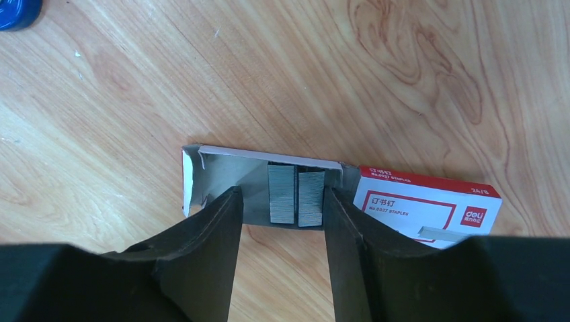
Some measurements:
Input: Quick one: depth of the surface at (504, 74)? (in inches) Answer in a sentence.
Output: The camera is separated from the surface at (504, 74) by 4.7 in.
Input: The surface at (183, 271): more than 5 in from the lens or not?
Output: Nope.
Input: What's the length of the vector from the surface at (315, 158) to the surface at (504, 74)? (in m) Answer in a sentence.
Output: Going straight from the surface at (315, 158) to the surface at (504, 74) covers 0.088 m.
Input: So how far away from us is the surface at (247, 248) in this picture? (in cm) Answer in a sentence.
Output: Seen from the camera, the surface at (247, 248) lies at a depth of 17.3 cm.
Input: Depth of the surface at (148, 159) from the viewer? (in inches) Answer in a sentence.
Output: The surface at (148, 159) is at a depth of 5.6 in.
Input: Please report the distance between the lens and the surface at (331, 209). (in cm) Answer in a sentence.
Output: The surface at (331, 209) is at a depth of 12.0 cm.
